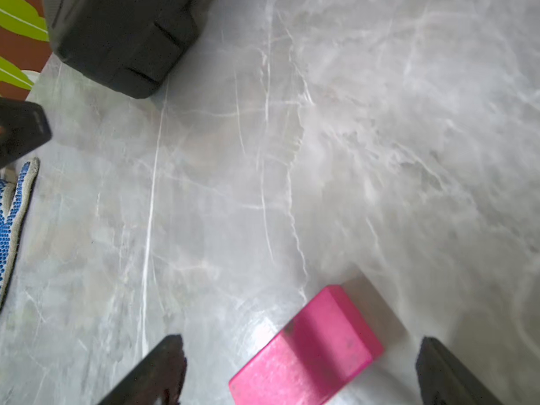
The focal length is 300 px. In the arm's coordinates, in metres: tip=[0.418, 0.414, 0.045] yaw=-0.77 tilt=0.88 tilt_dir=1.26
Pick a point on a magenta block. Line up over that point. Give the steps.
Magenta block: pixel (306, 372)
Spot straight below the gripper: (324, 344)
Offset right in the image ≈ -0.009 m
Offset up in the image ≈ -0.010 m
Image right, in the arm's axes = (cos(yaw), sin(yaw)) = (cos(-0.77), sin(-0.77)) = (0.718, -0.696)
Image up, in the arm's axes = (-sin(yaw), cos(yaw)) = (0.696, 0.718)
Move = offset right × image right + offset up × image up = -0.009 × (0.718, -0.696) + (-0.010) × (0.696, 0.718) = (-0.013, -0.001) m
Goal = tip + move = (0.418, 0.414) + (-0.013, -0.001) = (0.405, 0.413) m
Length of the move = √((-0.013)² + (-0.001)²) = 0.013 m
Lined up before moving (within 0.02 m)? 0.013 < 0.02, so yes
